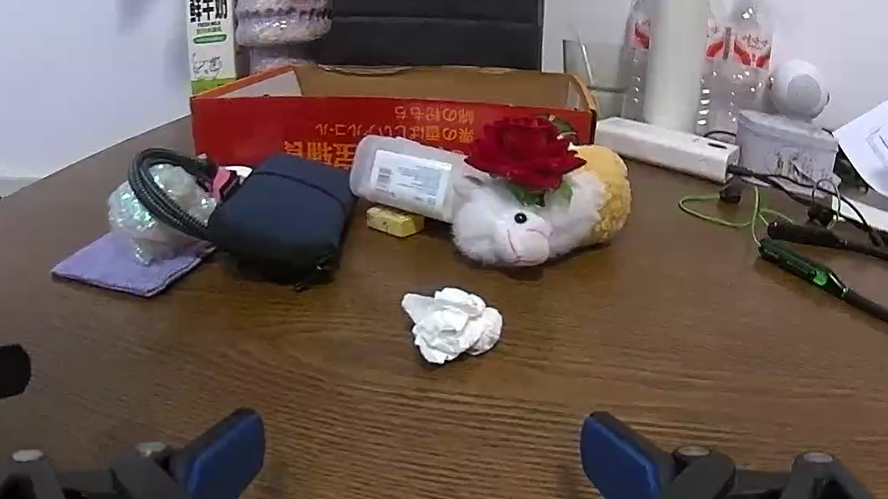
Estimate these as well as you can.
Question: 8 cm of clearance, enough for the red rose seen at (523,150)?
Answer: yes

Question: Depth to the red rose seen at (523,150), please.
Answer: Estimated at 28.8 cm.

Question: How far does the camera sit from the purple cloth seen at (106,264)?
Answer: Approximately 31.2 cm.

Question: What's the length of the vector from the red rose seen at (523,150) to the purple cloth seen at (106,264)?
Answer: approx 25.5 cm

